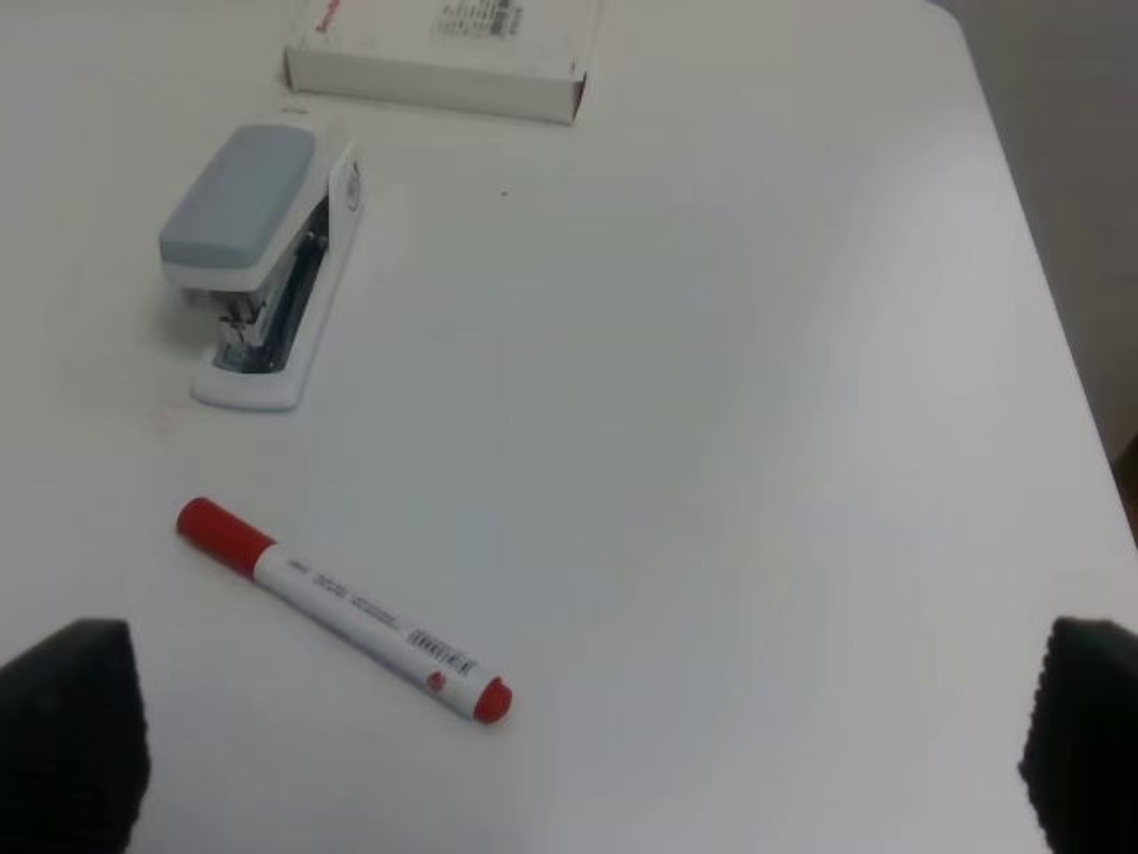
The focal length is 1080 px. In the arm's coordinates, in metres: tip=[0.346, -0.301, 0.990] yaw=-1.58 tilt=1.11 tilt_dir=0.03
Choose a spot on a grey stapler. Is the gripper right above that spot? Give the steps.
Grey stapler: pixel (255, 244)
Where the gripper would land: below the image
Offset right in the image ≈ -0.121 m
Offset up in the image ≈ 0.259 m
Image right, in the arm's axes = (cos(yaw), sin(yaw)) = (cos(-1.58), sin(-1.58)) = (-0.009, -1.000)
Image up, in the arm's axes = (-sin(yaw), cos(yaw)) = (1.000, -0.009)
Move = offset right × image right + offset up × image up = -0.121 × (-0.009, -1.000) + 0.259 × (1.000, -0.009) = (0.260, 0.119) m
Target = tip + move = (0.346, -0.301) + (0.260, 0.119) = (0.606, -0.182) m
Distance to move = √(0.260² + 0.119²) = 0.286 m
Lined up (within 0.02 m)? 0.286 ≥ 0.02, so no
